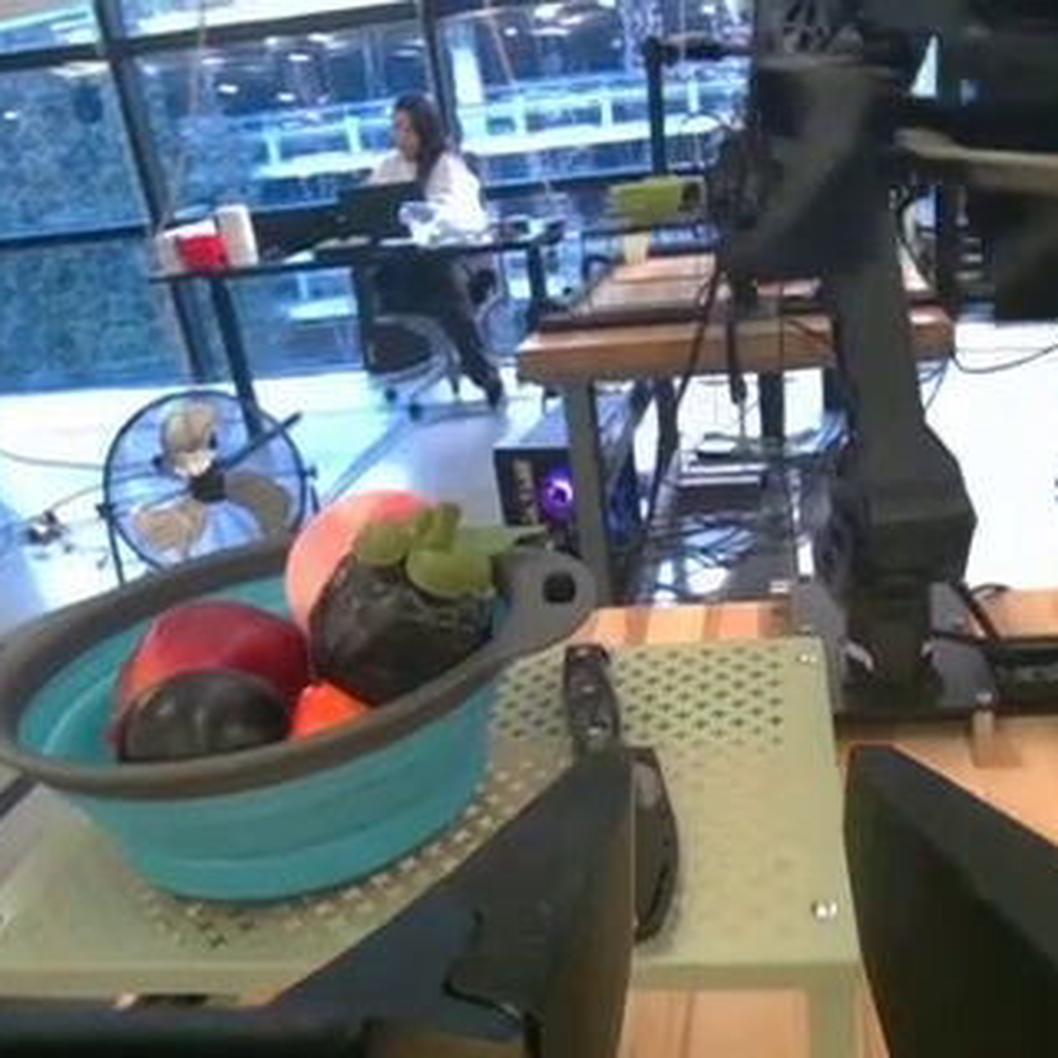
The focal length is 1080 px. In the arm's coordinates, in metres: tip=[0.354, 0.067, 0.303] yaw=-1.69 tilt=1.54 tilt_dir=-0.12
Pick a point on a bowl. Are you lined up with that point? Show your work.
Bowl: at (256, 795)
Where the gripper would land, going straight down: below the image
Error right in the image ≈ -0.146 m
Error up in the image ≈ 0.187 m
Image right, in the arm's axes = (cos(yaw), sin(yaw)) = (cos(-1.69), sin(-1.69)) = (-0.119, -0.993)
Image up, in the arm's axes = (-sin(yaw), cos(yaw)) = (0.993, -0.119)
Move = error right · image right + error up · image up = -0.146 · (-0.119, -0.993) + 0.187 · (0.993, -0.119) = (0.203, 0.123) m
New position = tip + move = (0.354, 0.067) + (0.203, 0.123) = (0.557, 0.190) m
Distance to move = √(0.203² + 0.123²) = 0.237 m
Lined up (within 0.02 m)? 0.237 ≥ 0.02, so no
